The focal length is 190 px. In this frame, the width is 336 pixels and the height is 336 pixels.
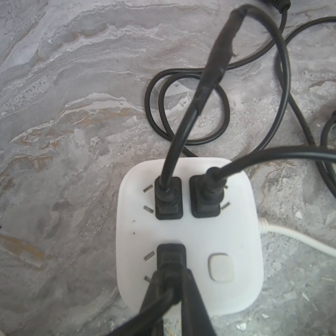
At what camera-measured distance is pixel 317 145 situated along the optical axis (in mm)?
168

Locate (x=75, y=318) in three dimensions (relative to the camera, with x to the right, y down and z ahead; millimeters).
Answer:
(-66, 101, 135)

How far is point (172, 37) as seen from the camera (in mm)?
197

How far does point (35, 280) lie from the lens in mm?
141

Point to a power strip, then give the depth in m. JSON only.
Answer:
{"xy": [228, 233], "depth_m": 0.114}

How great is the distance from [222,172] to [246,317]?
11.4cm

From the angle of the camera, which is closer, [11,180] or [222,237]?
[222,237]

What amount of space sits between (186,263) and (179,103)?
130mm

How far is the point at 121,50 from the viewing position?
7.57 inches

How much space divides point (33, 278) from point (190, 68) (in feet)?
0.703

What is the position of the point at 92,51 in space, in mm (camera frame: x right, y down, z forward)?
(-75, -109, 192)

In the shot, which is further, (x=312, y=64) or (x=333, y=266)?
(x=312, y=64)

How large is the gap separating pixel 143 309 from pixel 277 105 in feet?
0.619

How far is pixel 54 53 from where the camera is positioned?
19.1 cm

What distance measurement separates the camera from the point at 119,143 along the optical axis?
0.168m

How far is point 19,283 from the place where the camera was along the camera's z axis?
0.460 ft

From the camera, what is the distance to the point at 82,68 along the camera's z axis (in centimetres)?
18.7

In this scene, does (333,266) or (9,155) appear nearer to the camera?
(333,266)
